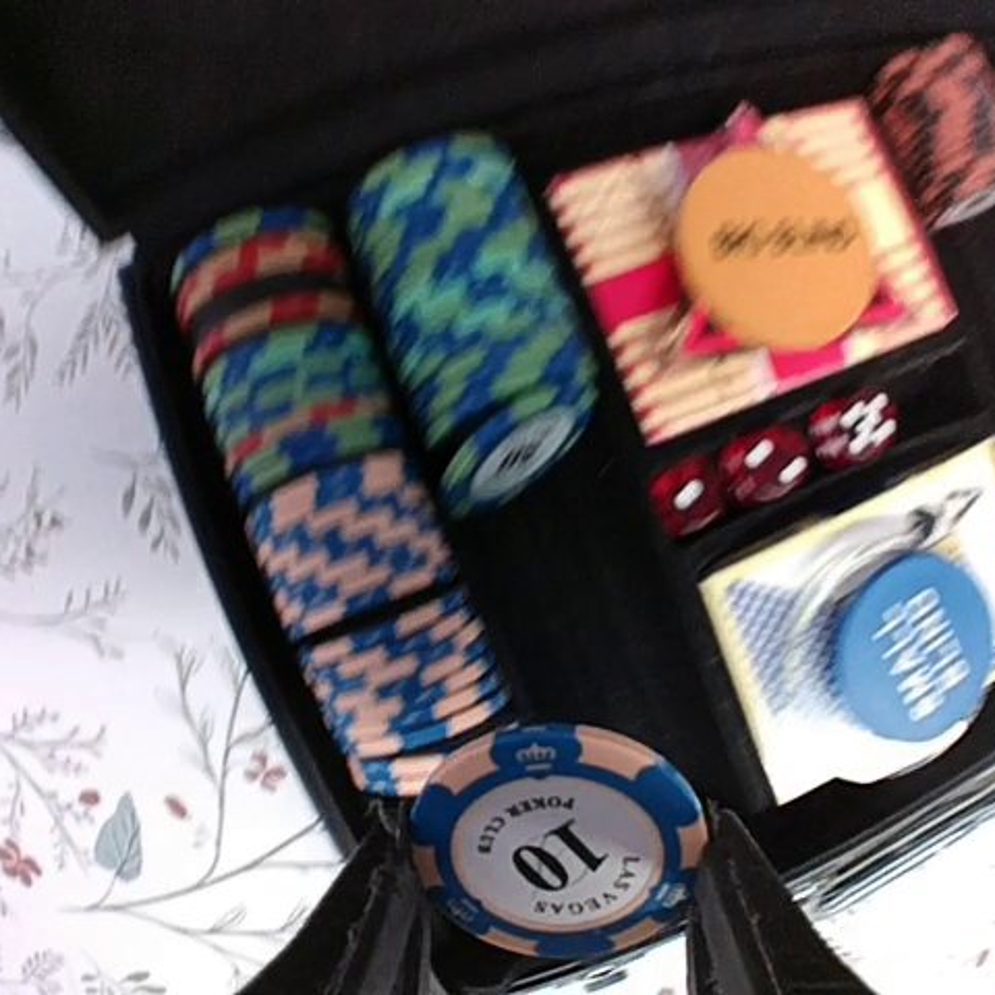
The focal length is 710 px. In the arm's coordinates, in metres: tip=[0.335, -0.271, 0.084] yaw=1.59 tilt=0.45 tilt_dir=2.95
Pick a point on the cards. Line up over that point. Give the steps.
Cards: at (770, 622)
Where the gripper would land: (558, 844)
Gap right in the picture ≈ 0.055 m
Gap up in the picture ≈ 0.019 m
Picture right, in the arm's axes = (cos(yaw), sin(yaw)) = (cos(1.59), sin(1.59)) = (-0.019, 1.000)
Picture up, in the arm's axes = (-sin(yaw), cos(yaw)) = (-1.000, -0.019)
Move = gap right × picture right + gap up × picture up = 0.055 × (-0.019, 1.000) + 0.019 × (-1.000, -0.019) = (-0.020, 0.055) m
New position = tip + move = (0.335, -0.271) + (-0.020, 0.055) = (0.315, -0.216) m
Length of the move = √((-0.020)² + 0.055²) = 0.059 m
Lined up already (within 0.02 m)? 0.059 ≥ 0.02, so no
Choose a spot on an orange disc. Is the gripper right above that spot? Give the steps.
Orange disc: at (776, 245)
Where the gripper would land: (558, 844)
Gap right in the picture ≈ 0.053 m
Gap up in the picture ≈ 0.104 m
Picture right, in the arm's axes = (cos(yaw), sin(yaw)) = (cos(1.59), sin(1.59)) = (-0.019, 1.000)
Picture up, in the arm's axes = (-sin(yaw), cos(yaw)) = (-1.000, -0.019)
Move = gap right × picture right + gap up × picture up = 0.053 × (-0.019, 1.000) + 0.104 × (-1.000, -0.019) = (-0.105, 0.051) m
New position = tip + move = (0.335, -0.271) + (-0.105, 0.051) = (0.230, -0.220) m
Length of the move = √((-0.105)² + 0.051²) = 0.117 m
Lined up (within 0.02 m)? 0.117 ≥ 0.02, so no
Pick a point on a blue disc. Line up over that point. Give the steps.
Blue disc: at (908, 645)
Where the gripper would land: (558, 844)
Gap right in the picture ≈ 0.087 m
Gap up in the picture ≈ 0.013 m
Picture right, in the arm's axes = (cos(yaw), sin(yaw)) = (cos(1.59), sin(1.59)) = (-0.019, 1.000)
Picture up, in the arm's axes = (-sin(yaw), cos(yaw)) = (-1.000, -0.019)
Move = gap right × picture right + gap up × picture up = 0.087 × (-0.019, 1.000) + 0.013 × (-1.000, -0.019) = (-0.015, 0.087) m
New position = tip + move = (0.335, -0.271) + (-0.015, 0.087) = (0.320, -0.184) m
Length of the move = √((-0.015)² + 0.087²) = 0.088 m
Lined up already (within 0.02 m)? 0.088 ≥ 0.02, so no
